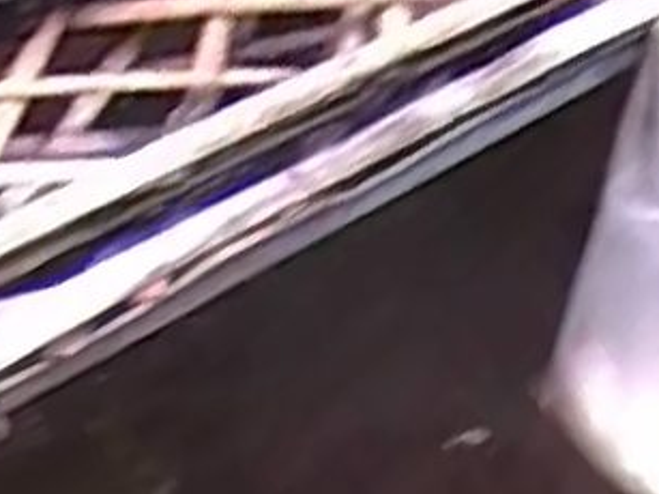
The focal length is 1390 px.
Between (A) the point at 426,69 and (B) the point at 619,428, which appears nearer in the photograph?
(A) the point at 426,69

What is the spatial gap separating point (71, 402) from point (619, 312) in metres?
0.941

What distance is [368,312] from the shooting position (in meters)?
1.697

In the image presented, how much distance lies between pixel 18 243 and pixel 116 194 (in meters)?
0.065

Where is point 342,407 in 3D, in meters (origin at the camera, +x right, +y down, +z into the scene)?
(0.016, 0.195, 1.698)

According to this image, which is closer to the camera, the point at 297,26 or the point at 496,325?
the point at 297,26

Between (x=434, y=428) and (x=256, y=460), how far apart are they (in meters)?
0.221

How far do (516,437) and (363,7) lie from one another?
32.63 inches

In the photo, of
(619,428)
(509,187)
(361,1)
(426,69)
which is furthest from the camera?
(509,187)

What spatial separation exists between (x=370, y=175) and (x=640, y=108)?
0.232m

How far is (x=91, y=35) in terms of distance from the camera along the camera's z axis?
991 mm

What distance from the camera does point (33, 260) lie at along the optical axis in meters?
0.768

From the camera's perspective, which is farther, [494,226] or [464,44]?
[494,226]

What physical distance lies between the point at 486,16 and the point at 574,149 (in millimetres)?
742

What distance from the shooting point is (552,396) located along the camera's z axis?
1201mm

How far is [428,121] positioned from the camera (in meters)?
0.831

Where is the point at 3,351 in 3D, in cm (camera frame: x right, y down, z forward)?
(-16.2, 5.2, 69.8)

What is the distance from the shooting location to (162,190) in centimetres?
80.1

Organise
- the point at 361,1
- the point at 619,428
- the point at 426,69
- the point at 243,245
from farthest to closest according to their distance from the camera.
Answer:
1. the point at 619,428
2. the point at 361,1
3. the point at 426,69
4. the point at 243,245

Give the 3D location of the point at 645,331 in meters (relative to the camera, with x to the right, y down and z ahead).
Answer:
(0.241, 0.065, 1.050)

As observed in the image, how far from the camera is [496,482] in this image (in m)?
1.669

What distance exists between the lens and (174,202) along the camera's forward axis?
802 mm

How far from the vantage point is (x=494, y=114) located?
2.845 ft
